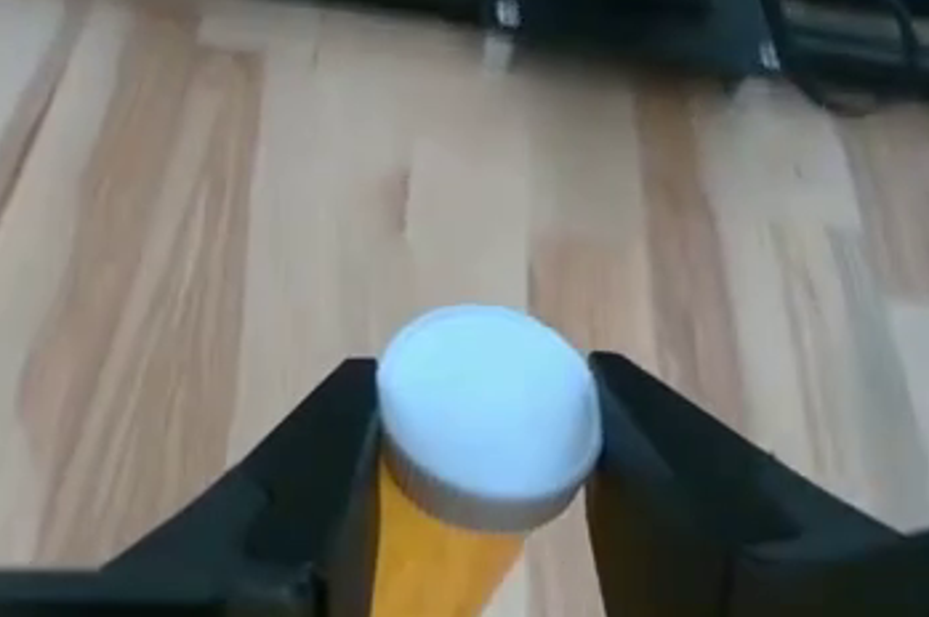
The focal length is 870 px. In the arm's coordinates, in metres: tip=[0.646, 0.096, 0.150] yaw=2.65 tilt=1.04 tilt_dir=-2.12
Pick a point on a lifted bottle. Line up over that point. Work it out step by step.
Lifted bottle: at (467, 472)
Where the gripper would land: (441, 383)
Gap right in the picture ≈ 0.000 m
Gap up in the picture ≈ -0.017 m
Picture right, in the arm's axes = (cos(yaw), sin(yaw)) = (cos(2.65), sin(2.65)) = (-0.882, 0.472)
Picture up, in the arm's axes = (-sin(yaw), cos(yaw)) = (-0.472, -0.882)
Move = gap right × picture right + gap up × picture up = 0.000 × (-0.882, 0.472) + (-0.017) × (-0.472, -0.882) = (0.008, 0.015) m
Goal = tip + move = (0.646, 0.096) + (0.008, 0.015) = (0.654, 0.111) m
Distance to move = √(0.008² + 0.015²) = 0.017 m
Already lined up (within 0.02 m)? 0.017 < 0.02, so yes
